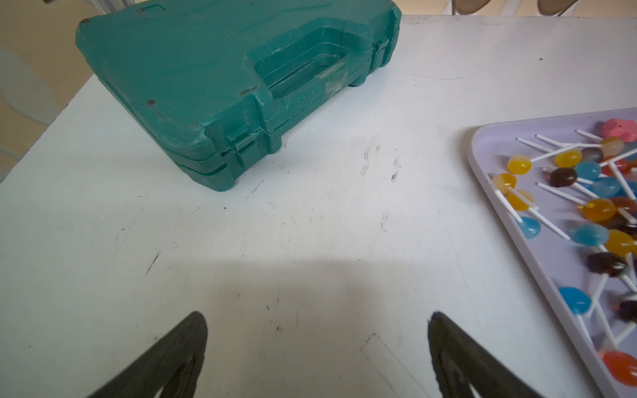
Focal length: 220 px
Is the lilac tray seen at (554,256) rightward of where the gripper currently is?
Yes.

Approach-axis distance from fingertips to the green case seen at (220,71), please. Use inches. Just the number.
4.5

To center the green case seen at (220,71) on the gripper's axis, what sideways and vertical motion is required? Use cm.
left: 6.8, then up: 9.2

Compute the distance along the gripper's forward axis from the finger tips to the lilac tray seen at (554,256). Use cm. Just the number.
5.3

